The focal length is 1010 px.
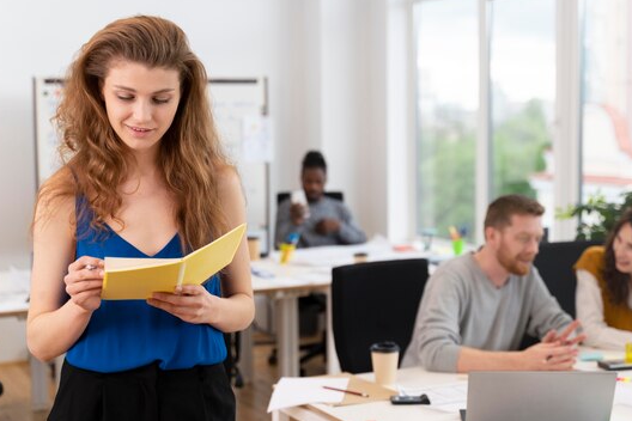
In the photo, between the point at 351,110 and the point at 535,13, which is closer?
the point at 535,13

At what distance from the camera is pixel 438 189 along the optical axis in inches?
291

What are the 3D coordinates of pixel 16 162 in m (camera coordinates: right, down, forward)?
(-1.90, -0.31, 6.47)

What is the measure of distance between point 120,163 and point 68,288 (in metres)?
0.28

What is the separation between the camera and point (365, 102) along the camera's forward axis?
7.63 m

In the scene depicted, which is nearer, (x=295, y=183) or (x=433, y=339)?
(x=433, y=339)

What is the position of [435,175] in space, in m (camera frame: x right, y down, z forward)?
(0.88, -0.26, 7.42)

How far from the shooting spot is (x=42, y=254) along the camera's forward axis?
181cm

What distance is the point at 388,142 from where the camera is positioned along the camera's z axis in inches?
293

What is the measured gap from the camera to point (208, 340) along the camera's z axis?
72.8 inches

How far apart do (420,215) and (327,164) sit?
33.0 inches

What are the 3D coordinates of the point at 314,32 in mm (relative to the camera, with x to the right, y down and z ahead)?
(-13, -1304, 7416)

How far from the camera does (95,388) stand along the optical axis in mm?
1792

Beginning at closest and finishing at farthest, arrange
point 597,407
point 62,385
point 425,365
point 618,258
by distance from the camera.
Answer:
point 62,385 < point 597,407 < point 425,365 < point 618,258

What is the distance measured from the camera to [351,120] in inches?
298

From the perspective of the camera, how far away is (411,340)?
139 inches

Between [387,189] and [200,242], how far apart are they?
222 inches

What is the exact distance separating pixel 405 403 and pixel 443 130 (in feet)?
15.6

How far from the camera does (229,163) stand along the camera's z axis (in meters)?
2.02

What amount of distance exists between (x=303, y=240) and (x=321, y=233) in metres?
0.13

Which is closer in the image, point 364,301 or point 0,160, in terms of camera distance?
point 364,301

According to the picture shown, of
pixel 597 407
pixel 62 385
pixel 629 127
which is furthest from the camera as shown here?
pixel 629 127

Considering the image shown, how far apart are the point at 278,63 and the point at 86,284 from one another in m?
5.94
